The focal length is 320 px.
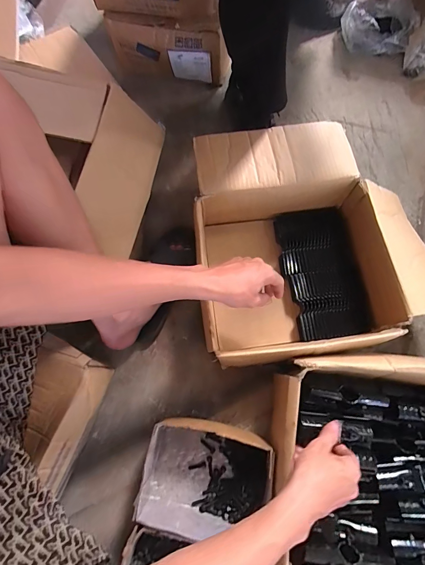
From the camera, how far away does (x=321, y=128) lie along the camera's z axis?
601 mm

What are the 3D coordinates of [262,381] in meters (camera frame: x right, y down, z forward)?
(0.094, 0.183, 0.612)

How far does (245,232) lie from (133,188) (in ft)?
0.811

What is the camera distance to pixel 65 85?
1.737 feet

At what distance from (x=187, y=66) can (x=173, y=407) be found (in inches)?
30.51

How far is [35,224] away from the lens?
387mm

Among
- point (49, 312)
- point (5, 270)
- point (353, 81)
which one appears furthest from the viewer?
point (353, 81)

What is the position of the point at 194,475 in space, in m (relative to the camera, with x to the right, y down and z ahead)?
(-0.030, 0.336, 0.591)

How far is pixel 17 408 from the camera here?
1.509ft

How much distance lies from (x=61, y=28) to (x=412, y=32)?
36.17 inches

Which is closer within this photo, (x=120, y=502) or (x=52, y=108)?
(x=52, y=108)

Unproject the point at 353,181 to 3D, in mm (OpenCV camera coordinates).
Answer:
(265, -190, 581)

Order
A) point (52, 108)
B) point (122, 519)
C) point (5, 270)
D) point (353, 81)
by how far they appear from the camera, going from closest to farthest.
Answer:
1. point (5, 270)
2. point (52, 108)
3. point (122, 519)
4. point (353, 81)

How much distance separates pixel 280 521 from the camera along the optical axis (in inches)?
14.15

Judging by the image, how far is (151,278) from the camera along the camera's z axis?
394mm

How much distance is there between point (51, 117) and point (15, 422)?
0.458 meters

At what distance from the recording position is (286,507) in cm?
37.0

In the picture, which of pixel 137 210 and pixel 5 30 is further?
pixel 5 30

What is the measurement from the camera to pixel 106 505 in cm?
59.2

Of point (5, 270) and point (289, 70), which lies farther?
point (289, 70)

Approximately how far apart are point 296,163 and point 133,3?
0.542 m

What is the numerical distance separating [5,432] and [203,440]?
316 millimetres

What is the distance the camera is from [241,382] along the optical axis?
62.0 cm
